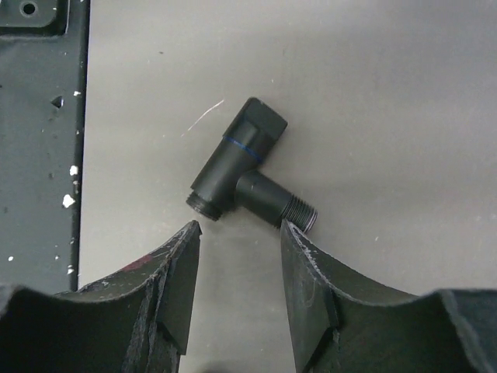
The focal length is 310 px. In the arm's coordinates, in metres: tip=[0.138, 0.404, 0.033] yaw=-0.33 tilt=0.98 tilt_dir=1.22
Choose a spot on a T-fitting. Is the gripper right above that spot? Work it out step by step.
T-fitting: pixel (245, 171)
Spot straight below the gripper: (239, 229)
Error right in the image ≈ 0.002 m
Error up in the image ≈ 0.030 m
Image right, in the arm's axes = (cos(yaw), sin(yaw)) = (cos(-0.33), sin(-0.33)) = (0.946, -0.324)
Image up, in the arm's axes = (-sin(yaw), cos(yaw)) = (0.324, 0.946)
Move = error right × image right + error up × image up = 0.002 × (0.946, -0.324) + 0.030 × (0.324, 0.946) = (0.012, 0.028) m
New position = tip + move = (0.138, 0.404) + (0.012, 0.028) = (0.150, 0.432) m
Length of the move = √(0.012² + 0.028²) = 0.030 m
Lined up (within 0.02 m)? 0.030 ≥ 0.02, so no
